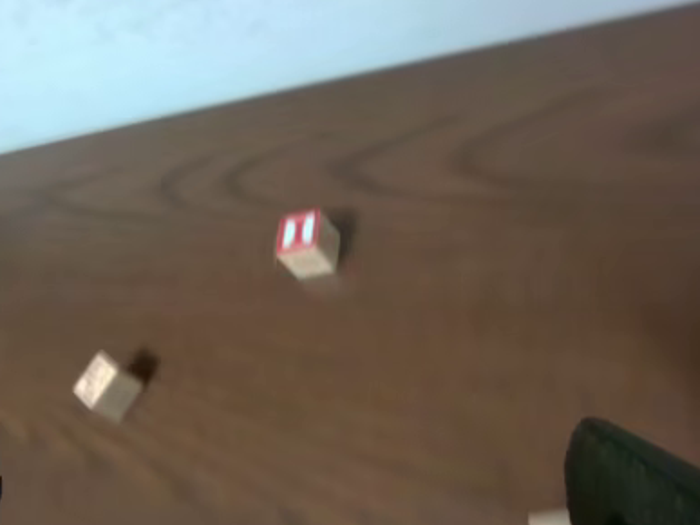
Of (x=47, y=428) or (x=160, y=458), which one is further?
(x=47, y=428)

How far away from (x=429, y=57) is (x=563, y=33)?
10.8 cm

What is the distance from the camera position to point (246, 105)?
0.53 meters

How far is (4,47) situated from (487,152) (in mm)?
597

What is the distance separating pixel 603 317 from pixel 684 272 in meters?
0.04

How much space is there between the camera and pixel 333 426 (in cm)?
32.1

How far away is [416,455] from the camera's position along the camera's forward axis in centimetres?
29.4

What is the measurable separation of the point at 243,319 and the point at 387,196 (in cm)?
12.6

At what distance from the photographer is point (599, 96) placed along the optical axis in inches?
14.17

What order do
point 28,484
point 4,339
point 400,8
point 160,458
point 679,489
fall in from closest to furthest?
point 679,489 → point 160,458 → point 28,484 → point 400,8 → point 4,339

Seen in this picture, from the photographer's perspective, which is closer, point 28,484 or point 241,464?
point 241,464

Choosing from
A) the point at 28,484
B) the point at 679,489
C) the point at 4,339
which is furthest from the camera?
the point at 4,339

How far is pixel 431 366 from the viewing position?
0.32 metres

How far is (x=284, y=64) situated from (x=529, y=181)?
0.916ft

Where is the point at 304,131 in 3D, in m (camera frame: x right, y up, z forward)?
(-0.037, 0.105, 0.469)

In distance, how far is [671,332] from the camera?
0.28m

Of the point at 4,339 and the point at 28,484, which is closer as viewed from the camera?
the point at 28,484

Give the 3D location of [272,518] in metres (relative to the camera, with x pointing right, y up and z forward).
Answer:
(-0.041, -0.135, 0.308)

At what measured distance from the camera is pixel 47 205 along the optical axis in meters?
0.62

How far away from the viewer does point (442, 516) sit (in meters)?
0.27

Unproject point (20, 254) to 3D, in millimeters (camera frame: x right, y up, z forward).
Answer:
(-352, 8, 587)

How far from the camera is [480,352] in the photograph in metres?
0.31

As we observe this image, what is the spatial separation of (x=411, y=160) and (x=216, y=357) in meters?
0.18
